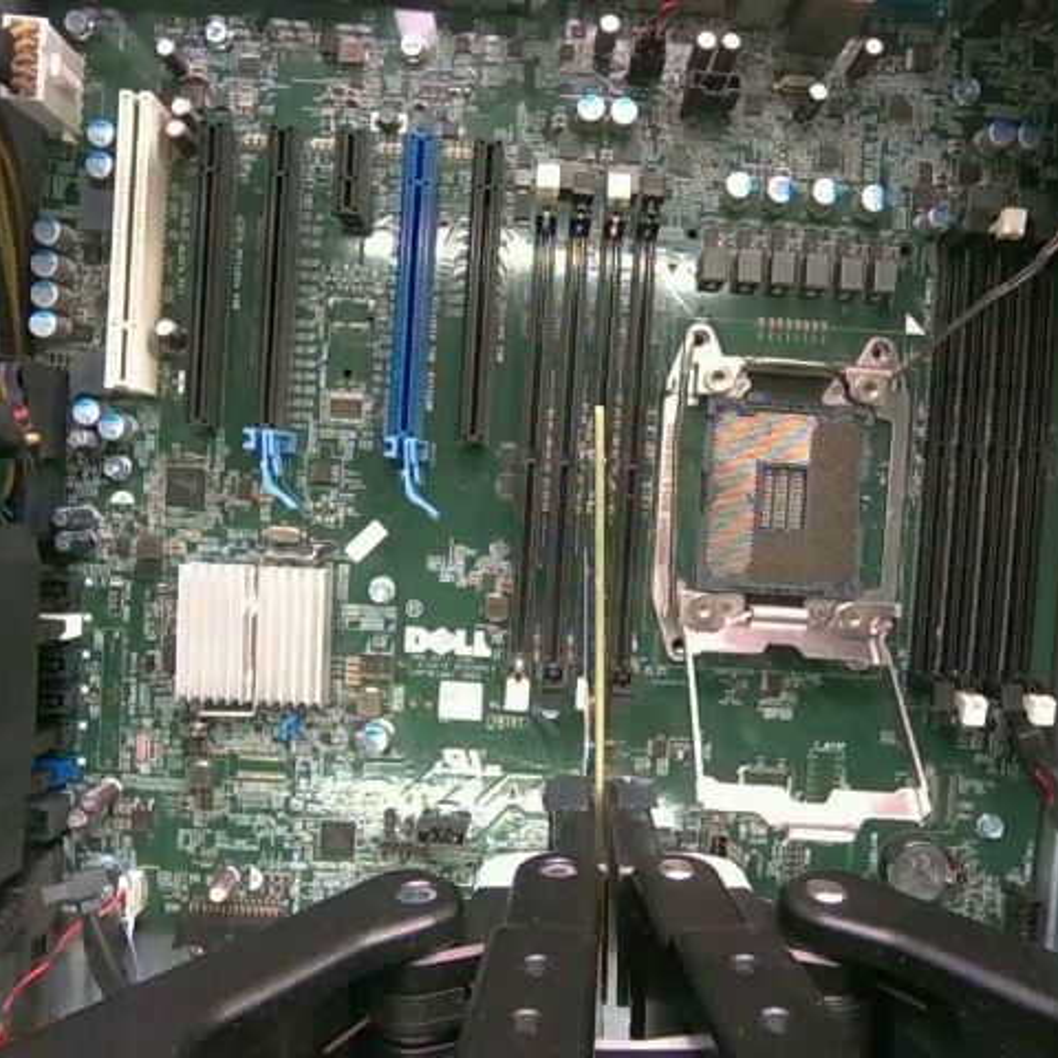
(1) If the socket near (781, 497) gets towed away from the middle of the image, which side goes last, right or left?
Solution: left
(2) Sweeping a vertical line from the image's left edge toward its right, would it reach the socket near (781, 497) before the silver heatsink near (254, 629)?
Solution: no
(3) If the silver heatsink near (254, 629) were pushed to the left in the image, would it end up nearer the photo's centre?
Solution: no
